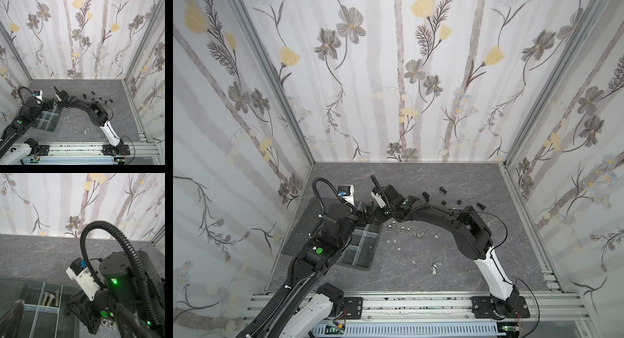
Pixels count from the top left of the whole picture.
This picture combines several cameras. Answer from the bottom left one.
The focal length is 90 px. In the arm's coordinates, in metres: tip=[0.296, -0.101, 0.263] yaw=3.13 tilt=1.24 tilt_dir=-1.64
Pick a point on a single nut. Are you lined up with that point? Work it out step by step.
Single nut: pixel (67, 313)
Going straight down, the gripper lands at: (54, 335)
Error right in the picture ≈ 0.040 m
Error up in the picture ≈ 0.055 m
Picture right, in the arm's axes = (cos(yaw), sin(yaw)) = (cos(3.13), sin(3.13)) = (-1.000, 0.012)
Picture up, in the arm's axes = (-sin(yaw), cos(yaw)) = (-0.012, -1.000)
Move = error right * picture right + error up * picture up = 0.040 * (-1.000, 0.012) + 0.055 * (-0.012, -1.000) = (-0.041, -0.055) m
New position = tip + move = (0.296, -0.101) + (-0.041, -0.055) = (0.255, -0.156) m
Length of the move = sqrt((-0.041)^2 + (-0.055)^2) = 0.069 m
Lined up (within 0.02 m)? 0.069 >= 0.02, so no
